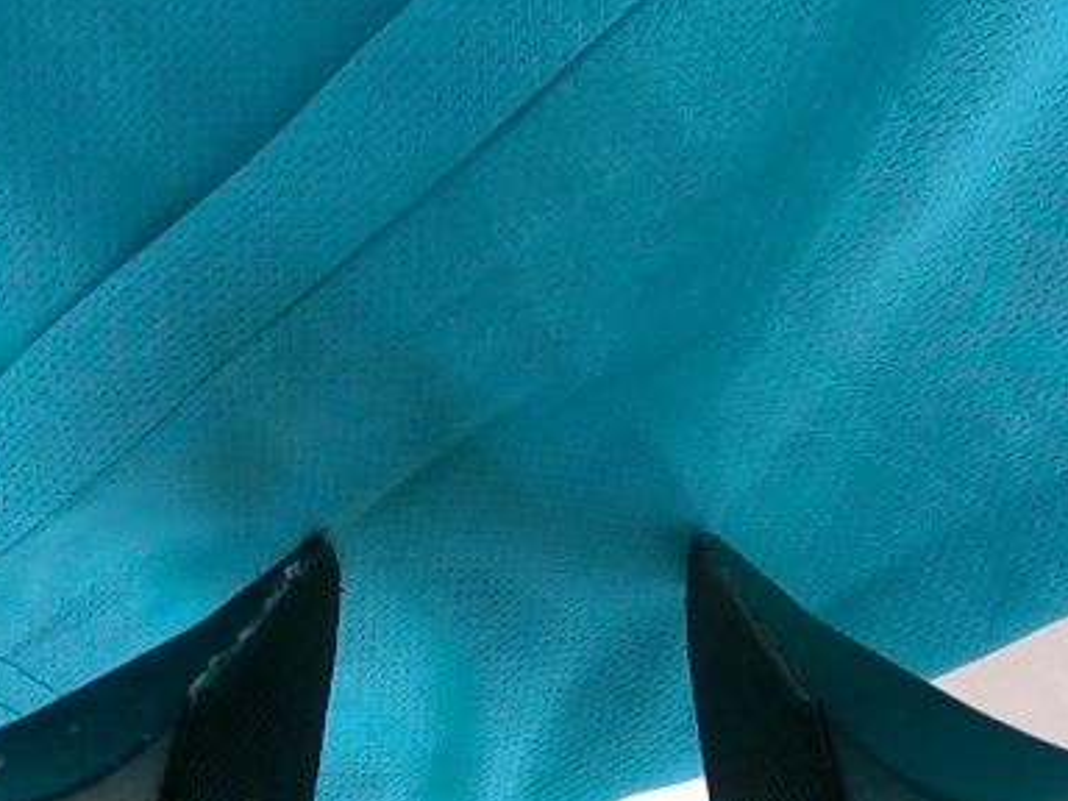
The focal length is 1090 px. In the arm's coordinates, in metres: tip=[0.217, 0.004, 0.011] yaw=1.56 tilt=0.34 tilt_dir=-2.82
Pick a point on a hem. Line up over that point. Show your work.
Hem: pixel (337, 198)
Spot straight below the gripper: (501, 558)
Error right in the image: about -0.018 m
Error up in the image: about 0.052 m
Image right, in the arm's axes = (cos(yaw), sin(yaw)) = (cos(1.56), sin(1.56)) = (0.011, 1.000)
Image up, in the arm's axes = (-sin(yaw), cos(yaw)) = (-1.000, 0.011)
Move = error right * image right + error up * image up = -0.018 * (0.011, 1.000) + 0.052 * (-1.000, 0.011) = (-0.052, -0.017) m
New position = tip + move = (0.217, 0.004) + (-0.052, -0.017) = (0.165, -0.013) m
Length of the move = sqrt((-0.052)^2 + (-0.017)^2) = 0.055 m
Lined up before the move (within 0.02 m)? 0.055 >= 0.02, so no
